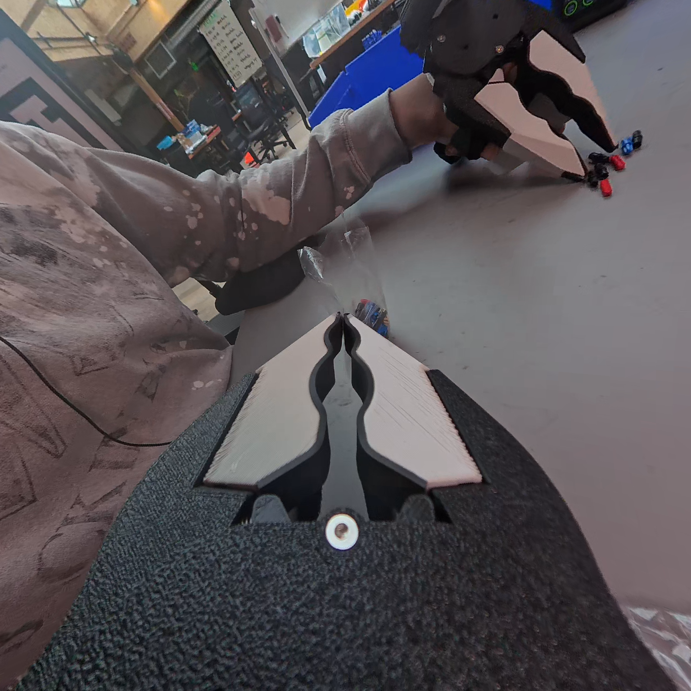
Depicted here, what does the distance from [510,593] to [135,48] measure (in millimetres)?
7683

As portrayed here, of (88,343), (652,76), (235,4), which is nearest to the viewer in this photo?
(88,343)

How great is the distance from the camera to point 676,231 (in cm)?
16.4

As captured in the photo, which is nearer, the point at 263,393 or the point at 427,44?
the point at 263,393

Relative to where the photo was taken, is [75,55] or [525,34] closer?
[525,34]

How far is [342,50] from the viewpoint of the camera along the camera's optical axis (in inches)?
91.03

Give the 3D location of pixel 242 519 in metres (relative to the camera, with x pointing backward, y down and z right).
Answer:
(-0.058, 0.035, -0.021)

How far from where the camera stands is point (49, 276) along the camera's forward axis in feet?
0.714

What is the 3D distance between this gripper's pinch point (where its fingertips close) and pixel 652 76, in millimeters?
358

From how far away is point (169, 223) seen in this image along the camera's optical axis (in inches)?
12.78

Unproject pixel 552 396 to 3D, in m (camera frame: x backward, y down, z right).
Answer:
(-0.148, 0.026, 0.106)

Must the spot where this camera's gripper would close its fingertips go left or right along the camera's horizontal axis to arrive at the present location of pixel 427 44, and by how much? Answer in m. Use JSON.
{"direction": "right", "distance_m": 0.064}

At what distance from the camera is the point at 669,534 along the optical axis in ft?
0.340

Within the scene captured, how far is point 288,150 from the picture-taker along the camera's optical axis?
4490mm

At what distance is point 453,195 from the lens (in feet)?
0.998

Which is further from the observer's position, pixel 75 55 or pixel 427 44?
pixel 75 55

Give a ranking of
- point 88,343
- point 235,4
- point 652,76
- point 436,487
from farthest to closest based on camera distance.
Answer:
point 235,4
point 652,76
point 88,343
point 436,487

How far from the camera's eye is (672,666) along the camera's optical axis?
88 millimetres

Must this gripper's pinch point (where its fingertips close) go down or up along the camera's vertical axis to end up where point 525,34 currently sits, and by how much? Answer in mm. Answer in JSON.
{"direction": "up", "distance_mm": 217}

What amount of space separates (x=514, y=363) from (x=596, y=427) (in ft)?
0.158

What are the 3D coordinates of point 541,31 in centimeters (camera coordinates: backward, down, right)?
(-21.4, -23.2, 14.5)

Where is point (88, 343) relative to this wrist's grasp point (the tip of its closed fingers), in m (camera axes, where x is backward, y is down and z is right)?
(-0.059, 0.013, -0.187)

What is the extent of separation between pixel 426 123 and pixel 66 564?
434 mm

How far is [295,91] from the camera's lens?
77.04 inches

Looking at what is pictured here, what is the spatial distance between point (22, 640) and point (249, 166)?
5.718 metres

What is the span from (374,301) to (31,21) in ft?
22.104

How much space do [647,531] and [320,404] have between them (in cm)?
13.1
